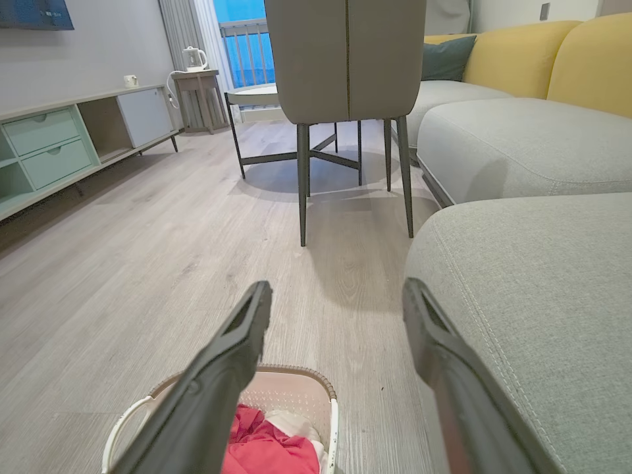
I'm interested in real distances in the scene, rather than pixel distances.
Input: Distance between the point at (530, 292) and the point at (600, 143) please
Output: My estimate is 0.63 m.
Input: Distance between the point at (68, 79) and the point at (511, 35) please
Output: My estimate is 2.74 m.
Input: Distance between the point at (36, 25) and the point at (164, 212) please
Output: My estimate is 1.41 m.
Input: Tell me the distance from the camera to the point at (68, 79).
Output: Somewhere near 2.10 m.
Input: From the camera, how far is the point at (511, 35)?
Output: 1.77 m or so.
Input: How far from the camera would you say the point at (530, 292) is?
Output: The camera is 0.31 m from the point at (530, 292).
